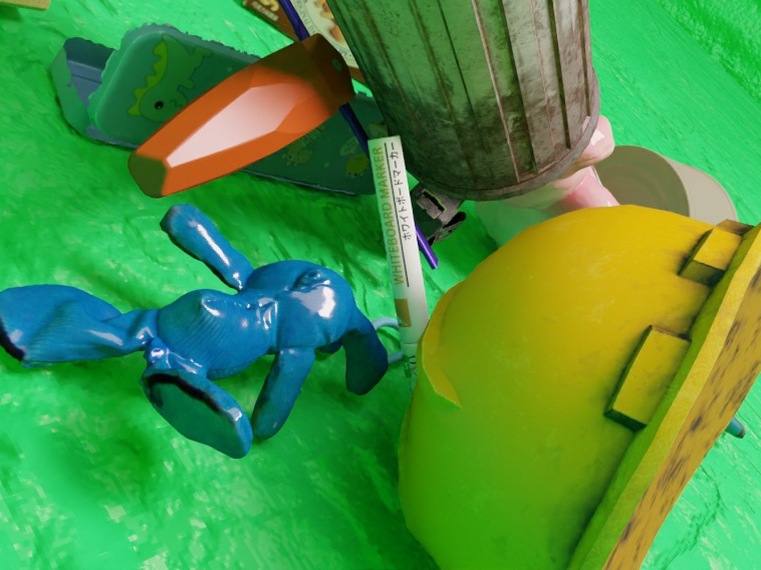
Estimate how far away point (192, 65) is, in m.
0.480
